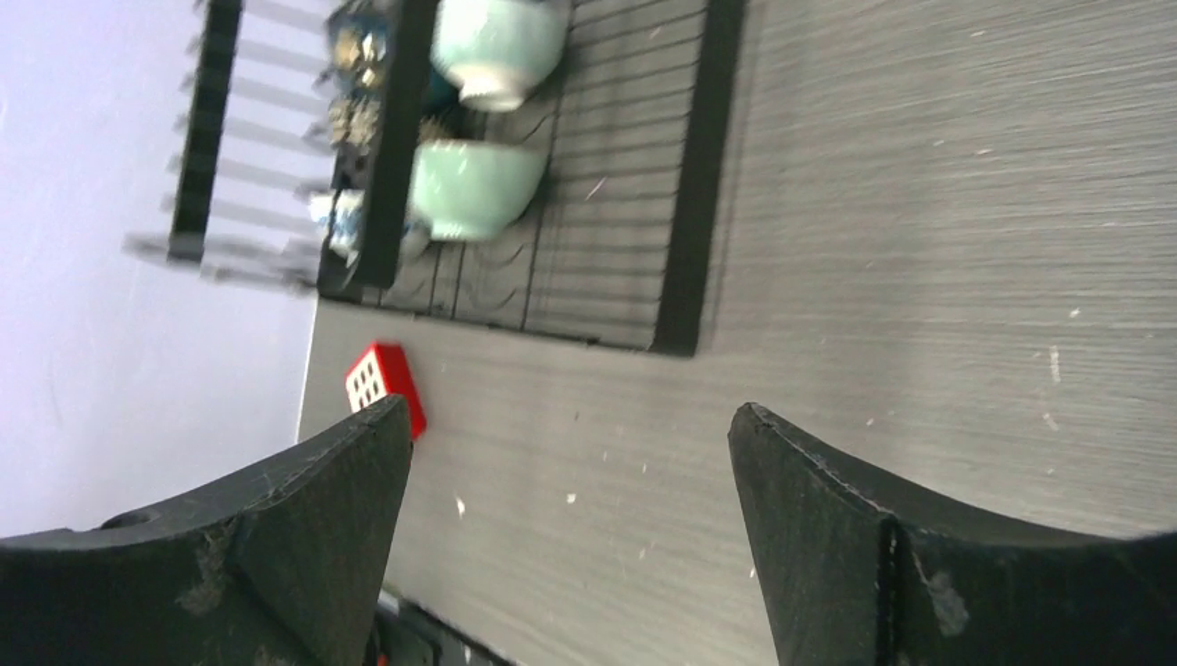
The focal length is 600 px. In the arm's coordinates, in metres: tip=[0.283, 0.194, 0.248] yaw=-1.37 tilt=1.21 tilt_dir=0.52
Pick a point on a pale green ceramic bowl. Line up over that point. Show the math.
Pale green ceramic bowl: pixel (476, 176)
Spot straight below the gripper: (854, 443)
Error right in the image ~ -0.202 m
Error up in the image ~ 0.186 m
Image right, in the arm's axes = (cos(yaw), sin(yaw)) = (cos(-1.37), sin(-1.37)) = (0.199, -0.980)
Image up, in the arm's axes = (-sin(yaw), cos(yaw)) = (0.980, 0.199)
Move = error right * image right + error up * image up = -0.202 * (0.199, -0.980) + 0.186 * (0.980, 0.199) = (0.142, 0.235) m
New position = tip + move = (0.283, 0.194) + (0.142, 0.235) = (0.425, 0.429) m
Length of the move = sqrt(0.142**2 + 0.235**2) = 0.275 m
Lined up to begin with (within 0.02 m)? 0.275 >= 0.02, so no
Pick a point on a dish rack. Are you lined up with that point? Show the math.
Dish rack: pixel (590, 276)
Spot straight below the gripper: (854, 443)
Error right in the image ~ -0.175 m
Error up in the image ~ 0.131 m
Image right, in the arm's axes = (cos(yaw), sin(yaw)) = (cos(-1.37), sin(-1.37)) = (0.199, -0.980)
Image up, in the arm's axes = (-sin(yaw), cos(yaw)) = (0.980, 0.199)
Move = error right * image right + error up * image up = -0.175 * (0.199, -0.980) + 0.131 * (0.980, 0.199) = (0.094, 0.198) m
New position = tip + move = (0.283, 0.194) + (0.094, 0.198) = (0.377, 0.392) m
Length of the move = sqrt(0.094**2 + 0.198**2) = 0.219 m
Lined up (within 0.02 m)? 0.219 >= 0.02, so no
